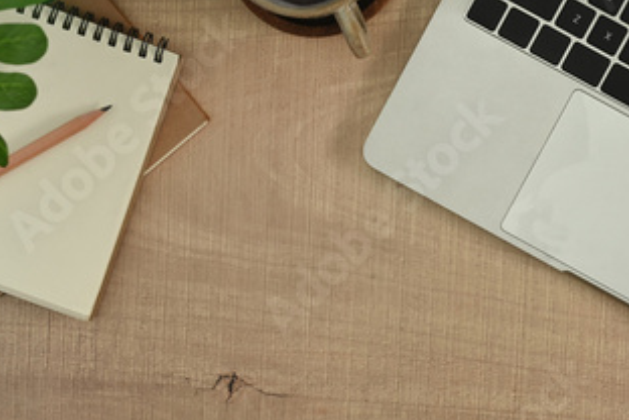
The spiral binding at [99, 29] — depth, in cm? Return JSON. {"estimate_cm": 80.5}
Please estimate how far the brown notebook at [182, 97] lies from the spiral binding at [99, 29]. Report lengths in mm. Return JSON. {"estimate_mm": 56}
